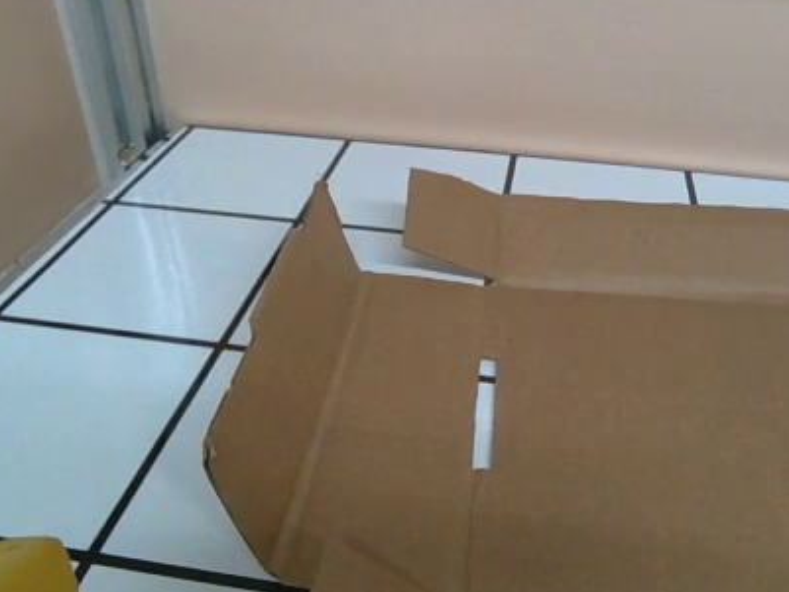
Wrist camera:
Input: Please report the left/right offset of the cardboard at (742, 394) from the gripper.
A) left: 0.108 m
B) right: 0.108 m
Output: B
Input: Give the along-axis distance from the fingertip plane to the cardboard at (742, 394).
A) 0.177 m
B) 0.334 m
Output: A
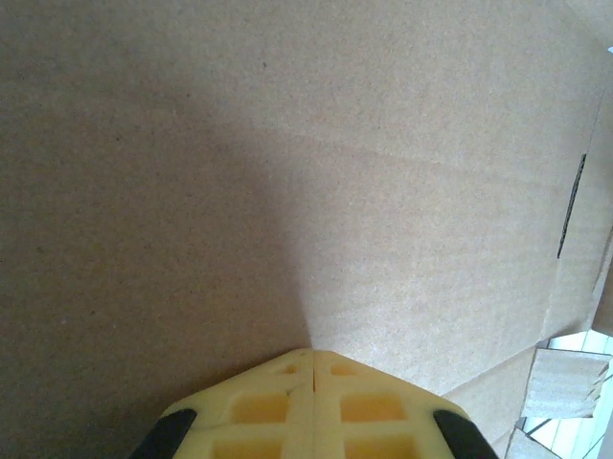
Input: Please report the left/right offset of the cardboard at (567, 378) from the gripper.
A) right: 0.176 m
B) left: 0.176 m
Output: A
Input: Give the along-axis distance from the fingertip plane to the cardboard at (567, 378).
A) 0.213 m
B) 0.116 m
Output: B
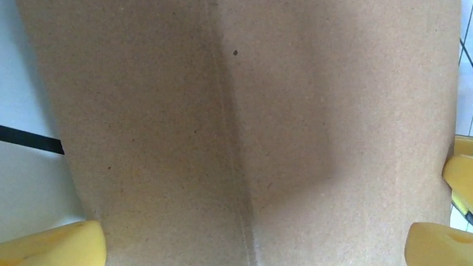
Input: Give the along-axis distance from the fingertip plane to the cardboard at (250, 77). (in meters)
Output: 0.006 m
